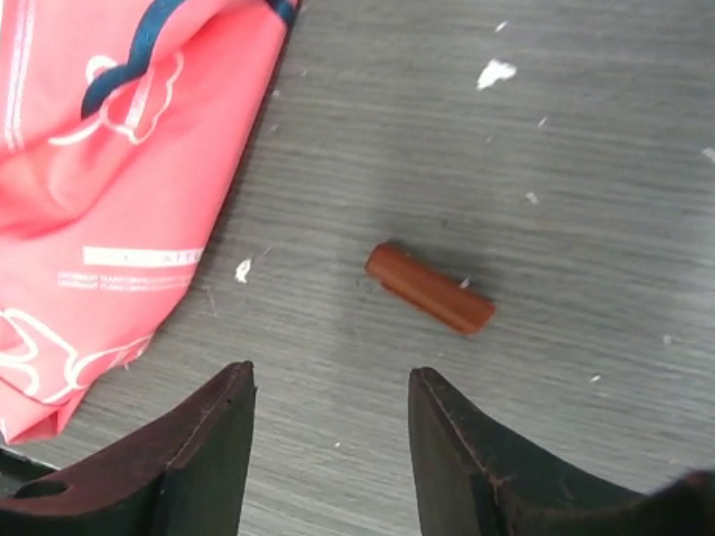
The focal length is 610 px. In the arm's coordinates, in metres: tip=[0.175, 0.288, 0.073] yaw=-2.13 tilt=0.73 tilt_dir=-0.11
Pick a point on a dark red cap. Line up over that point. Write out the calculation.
Dark red cap: pixel (430, 287)
Where the gripper would land: (399, 320)
Error right in the image ≈ 0.012 m
Error up in the image ≈ 0.015 m
Image right, in the arm's axes = (cos(yaw), sin(yaw)) = (cos(-2.13), sin(-2.13)) = (-0.531, -0.848)
Image up, in the arm's axes = (-sin(yaw), cos(yaw)) = (0.848, -0.531)
Move = error right × image right + error up × image up = 0.012 × (-0.531, -0.848) + 0.015 × (0.848, -0.531) = (0.006, -0.018) m
Target = tip + move = (0.175, 0.288) + (0.006, -0.018) = (0.181, 0.270) m
Distance to move = √(0.006² + (-0.018)²) = 0.019 m
Lined up to begin with (within 0.02 m)? 0.019 < 0.02, so yes
